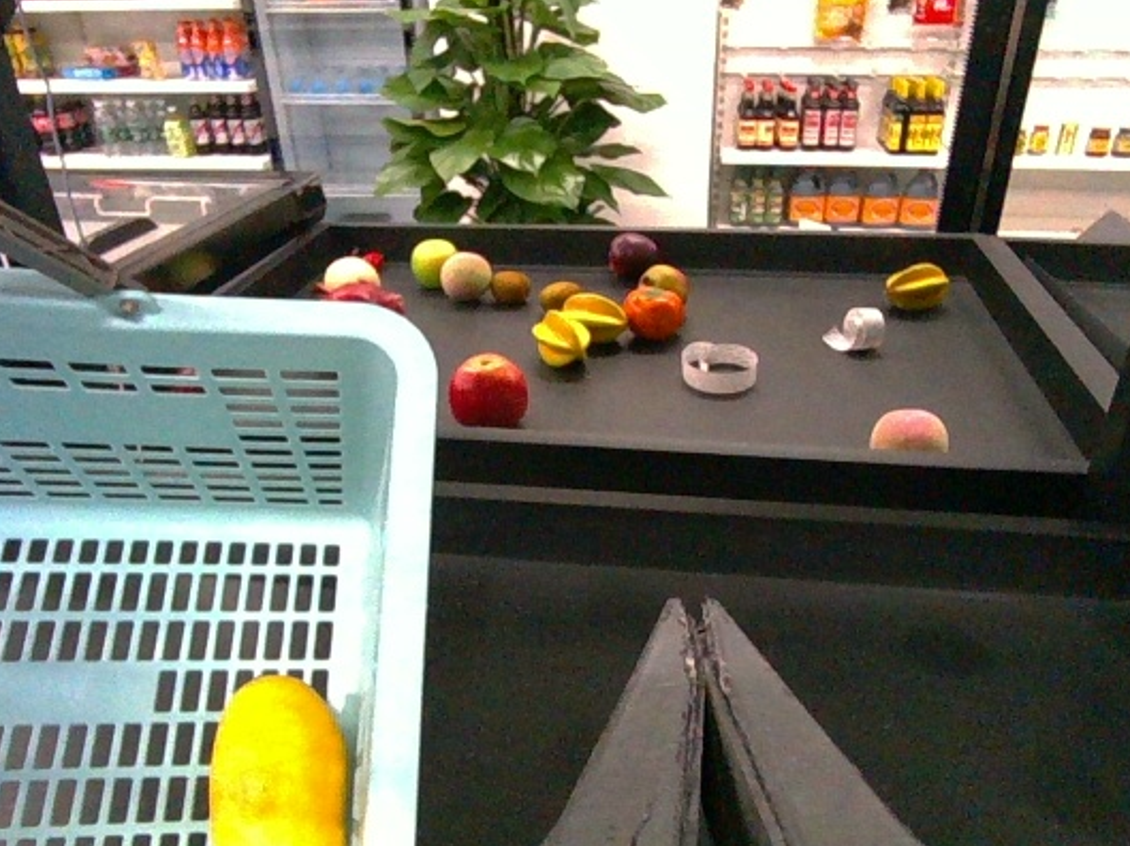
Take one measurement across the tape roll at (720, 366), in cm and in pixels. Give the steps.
Real size ~ 9.9 cm
Opposite edges: (680, 369), (757, 369)
Size in the image = 757 - 680 = 77 px
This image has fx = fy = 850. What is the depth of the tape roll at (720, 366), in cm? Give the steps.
Distance = focal length * real size / size in the image = 850 * 9.9 / 77 = 109.3 cm
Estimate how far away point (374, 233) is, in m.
1.51
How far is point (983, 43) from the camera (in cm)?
152.6
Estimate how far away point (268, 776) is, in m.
0.39
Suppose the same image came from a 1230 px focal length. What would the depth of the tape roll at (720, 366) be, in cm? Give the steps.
Distance = focal length * real size / size in the image = 1230 * 9.9 / 77 = 158.1 cm
